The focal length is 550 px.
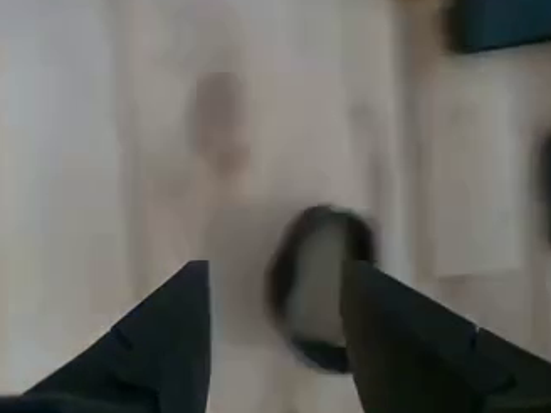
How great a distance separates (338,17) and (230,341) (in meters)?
0.11

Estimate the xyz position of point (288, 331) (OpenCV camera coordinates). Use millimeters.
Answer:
(4, 39, 173)

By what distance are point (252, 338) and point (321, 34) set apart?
4.07 inches

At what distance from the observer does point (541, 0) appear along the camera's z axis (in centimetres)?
18.5

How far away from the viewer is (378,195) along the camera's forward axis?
189 millimetres

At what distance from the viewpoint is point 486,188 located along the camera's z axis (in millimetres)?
199

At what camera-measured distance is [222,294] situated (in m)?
0.18

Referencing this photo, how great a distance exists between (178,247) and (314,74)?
73 mm

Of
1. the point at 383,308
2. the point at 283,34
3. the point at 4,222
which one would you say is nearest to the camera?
the point at 383,308

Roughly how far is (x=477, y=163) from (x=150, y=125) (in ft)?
0.38

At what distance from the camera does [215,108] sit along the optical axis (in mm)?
174

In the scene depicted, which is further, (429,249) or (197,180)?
(429,249)

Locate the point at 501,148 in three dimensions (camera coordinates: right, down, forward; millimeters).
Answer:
(80, -21, 200)

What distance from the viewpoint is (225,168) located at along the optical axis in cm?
17.6

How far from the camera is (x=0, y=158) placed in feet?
0.52

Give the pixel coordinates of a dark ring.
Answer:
(320, 284)

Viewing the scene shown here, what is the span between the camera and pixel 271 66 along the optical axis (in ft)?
0.59

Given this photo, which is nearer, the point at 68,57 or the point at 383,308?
the point at 383,308
